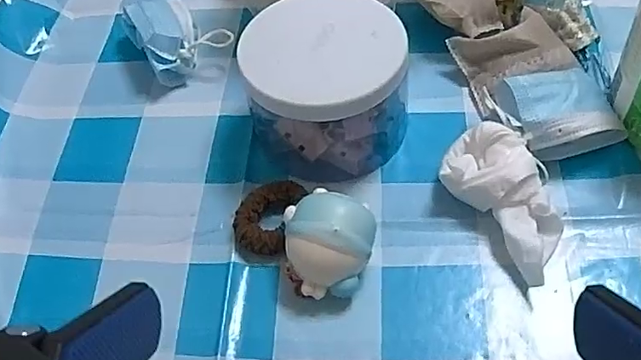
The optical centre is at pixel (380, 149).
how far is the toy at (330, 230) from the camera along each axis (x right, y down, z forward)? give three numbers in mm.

-19, 46, 320

